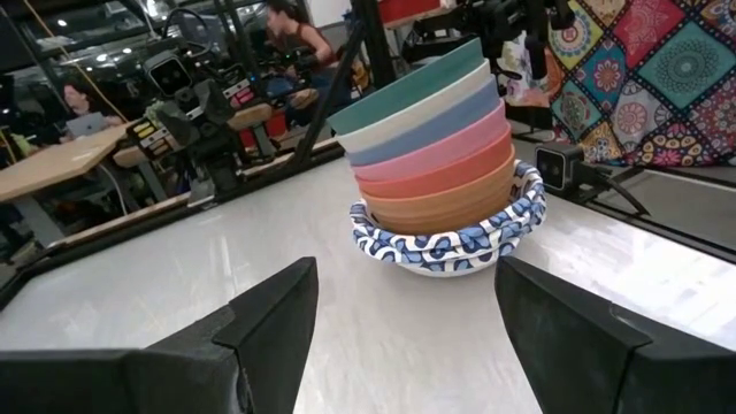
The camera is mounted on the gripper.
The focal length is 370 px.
**Question:** How much do the fingers need to go left or right to get in line with the pink bowl located at (468,139)? Measure in mm. Answer in a sentence.
**Answer:** The lateral offset of the pink bowl located at (468,139) from the gripper fingertips is 69 millimeters to the right.

**Question:** Along the gripper's forward direction, how far do the fingertips have left to the orange bowl located at (441,212)? Measure in mm. Answer in a sentence.
**Answer:** The forward offset of the orange bowl located at (441,212) from the gripper's fingertips along the gripper's axis is 211 millimeters.

**Question:** To get my fingers lined up with the orange bowl located at (441,212), which way and how far do I move sideways? Measure in mm. Answer in a sentence.
**Answer:** The side offset from the fingertips to the orange bowl located at (441,212) works out to 50 millimeters to the right.

**Question:** Measured only along the gripper's pointing direction, how far away from the fingertips is the pink bowl located at (468,139)? Measure in mm. Answer in a sentence.
**Answer:** Measured along the approach axis, the fingertips are short of the pink bowl located at (468,139) by 211 millimeters.

